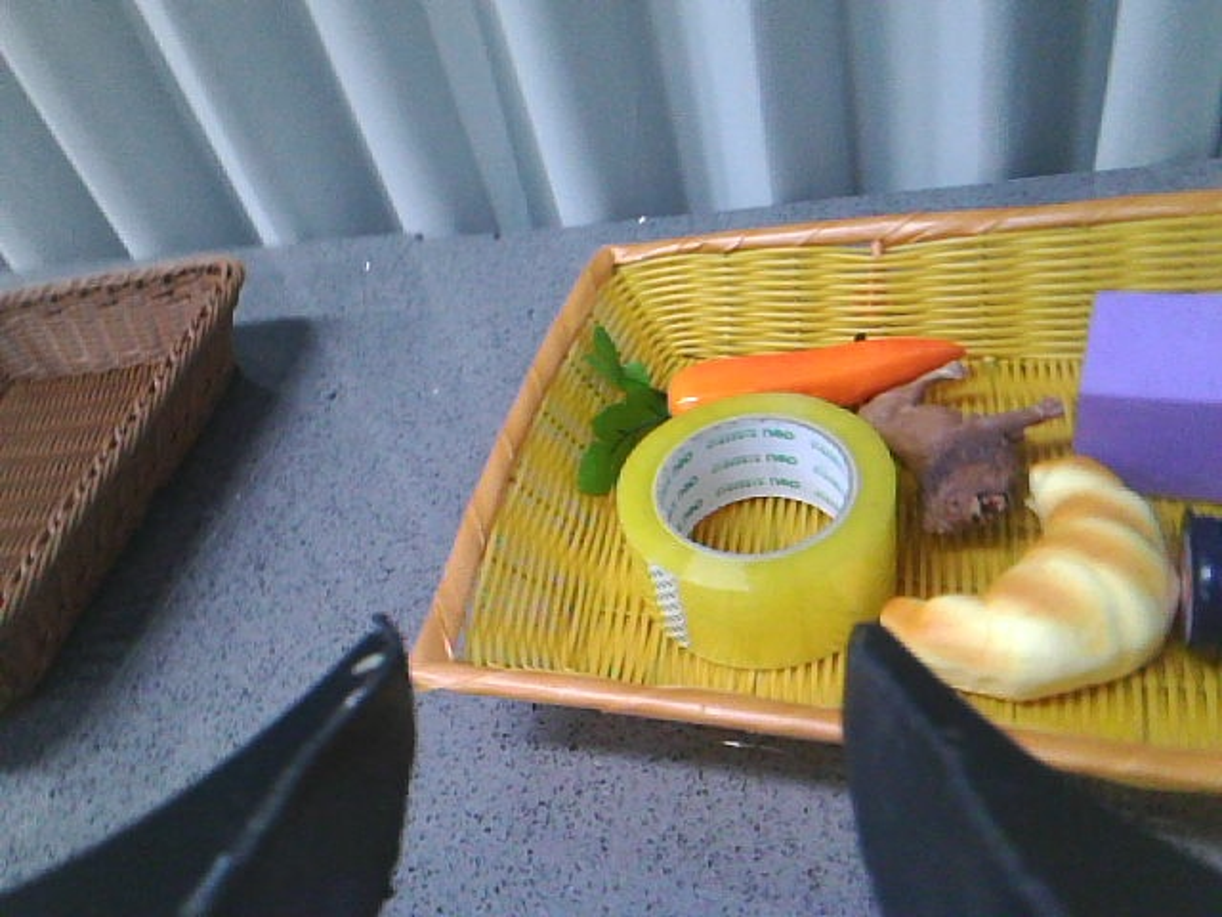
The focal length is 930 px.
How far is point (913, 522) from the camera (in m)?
0.403
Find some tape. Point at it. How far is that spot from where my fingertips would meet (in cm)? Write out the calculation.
Where the fingertips would meet: pixel (624, 692), depth ~ 11.7 cm
Tape: pixel (774, 610), depth ~ 33.8 cm
Ahead = object depth - fingertip depth = 33.8 - 11.7 = 22.1 cm
Right of the fingertips ~ 5.6 cm
Down from the fingertips ~ 3.0 cm
Straight-line distance = sqrt(ahead**2 + right**2 + down**2) = sqrt(22.1**2 + 5.6**2 + 3.0**2) = 23.0 cm
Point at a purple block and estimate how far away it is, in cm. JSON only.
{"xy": [1152, 371], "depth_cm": 35.3}
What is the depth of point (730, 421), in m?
0.403
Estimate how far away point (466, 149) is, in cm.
70.9
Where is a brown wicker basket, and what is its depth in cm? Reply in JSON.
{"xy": [117, 362], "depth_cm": 64.7}
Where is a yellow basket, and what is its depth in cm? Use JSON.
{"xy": [541, 616], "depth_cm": 38.0}
